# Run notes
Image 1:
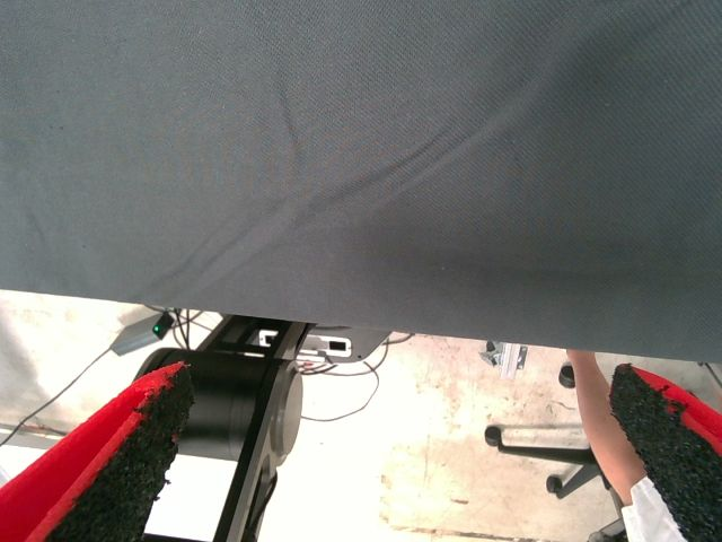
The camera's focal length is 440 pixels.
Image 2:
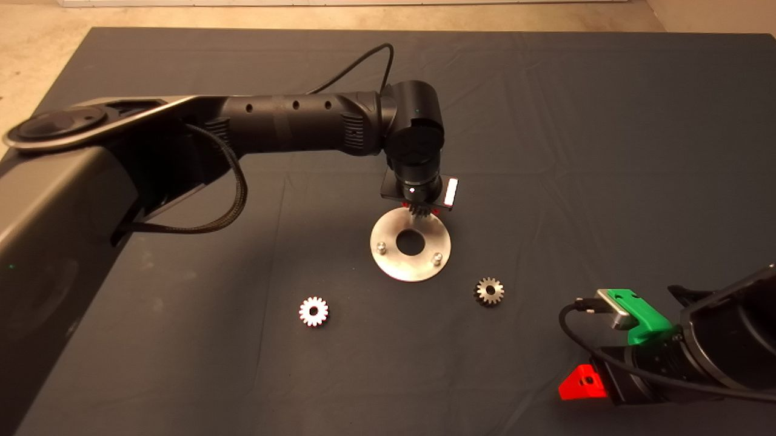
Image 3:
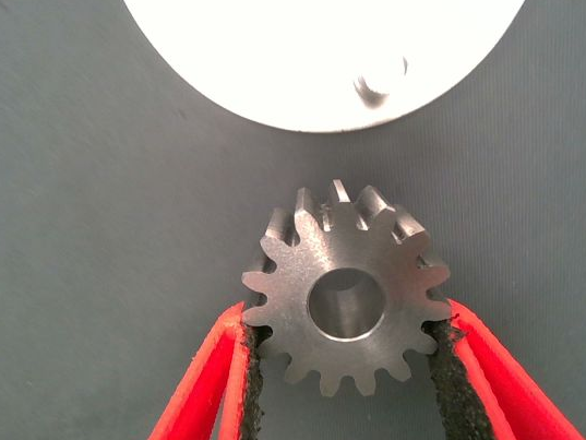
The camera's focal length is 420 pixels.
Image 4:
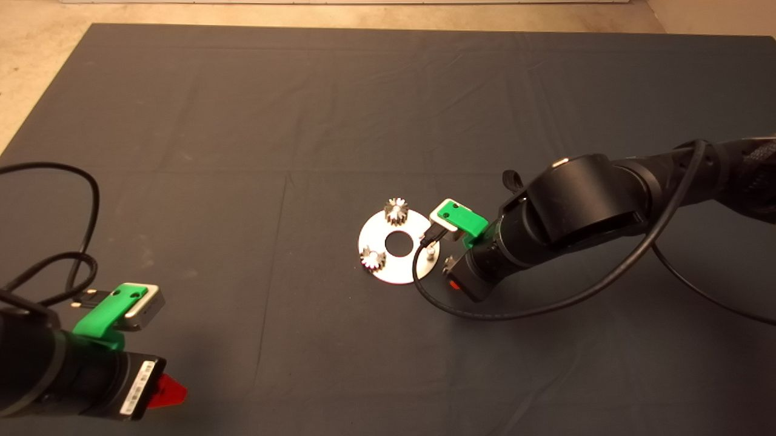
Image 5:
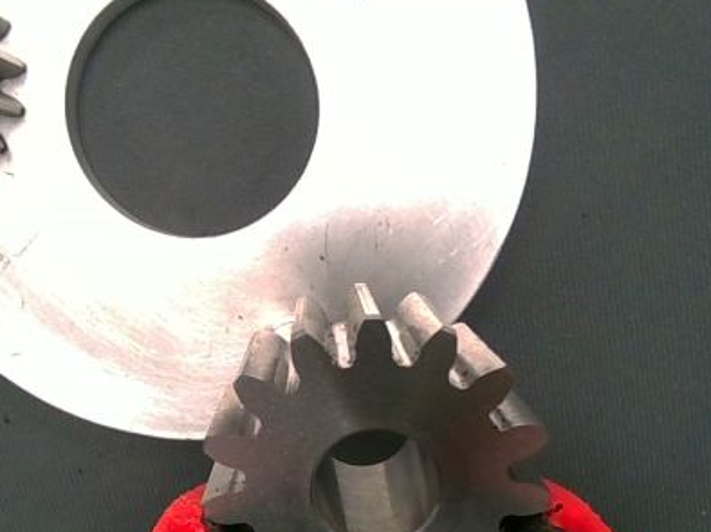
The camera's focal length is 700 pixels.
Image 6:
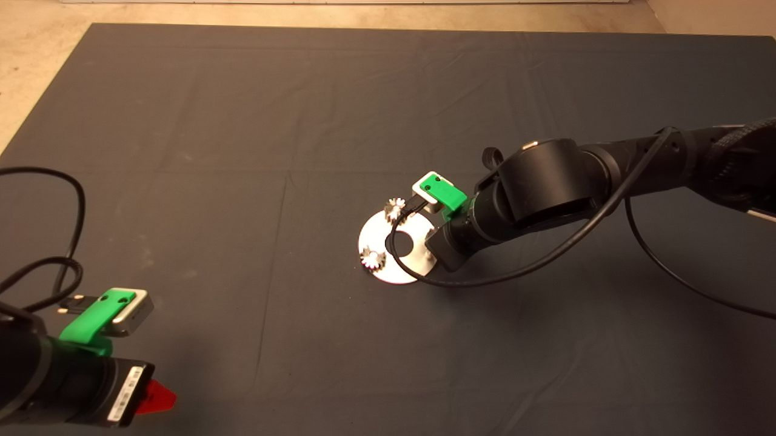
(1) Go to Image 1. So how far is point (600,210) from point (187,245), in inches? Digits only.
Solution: 6.4
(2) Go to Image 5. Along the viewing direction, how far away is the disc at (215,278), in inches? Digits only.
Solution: 5.6
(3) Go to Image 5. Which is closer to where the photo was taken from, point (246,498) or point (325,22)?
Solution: point (246,498)
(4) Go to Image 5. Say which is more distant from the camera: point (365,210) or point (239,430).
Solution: point (365,210)
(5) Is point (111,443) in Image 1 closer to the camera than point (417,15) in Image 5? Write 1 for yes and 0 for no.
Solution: 1
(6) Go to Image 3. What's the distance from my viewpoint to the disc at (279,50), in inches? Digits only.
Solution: 5.2
